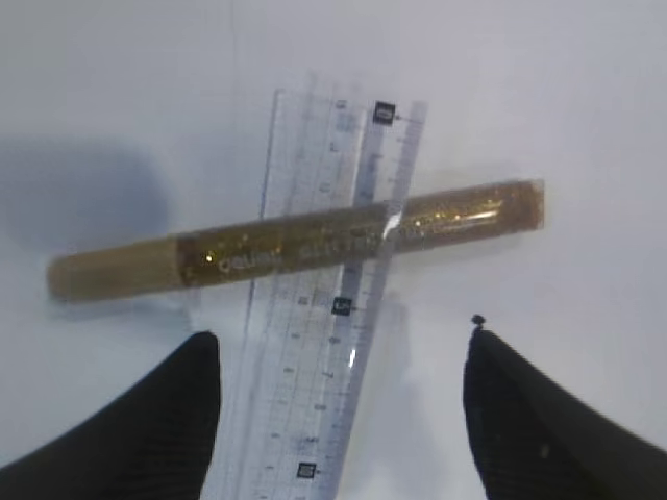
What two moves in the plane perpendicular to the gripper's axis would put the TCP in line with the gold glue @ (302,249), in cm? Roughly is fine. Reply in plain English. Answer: To center the gold glue @ (302,249) on the tool axis, the gripper moves 1 centimetre left and 2 centimetres up.
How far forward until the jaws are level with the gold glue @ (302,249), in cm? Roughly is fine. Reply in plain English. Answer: Depth-wise, along the approach, the gold glue @ (302,249) lies in front of the fingers by 2 centimetres.
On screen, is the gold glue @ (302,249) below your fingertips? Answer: No.
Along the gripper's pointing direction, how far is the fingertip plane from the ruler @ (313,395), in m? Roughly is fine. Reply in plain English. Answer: The forward offset of the ruler @ (313,395) from the gripper's fingertips along the gripper's pointing direction is 0.02 metres.
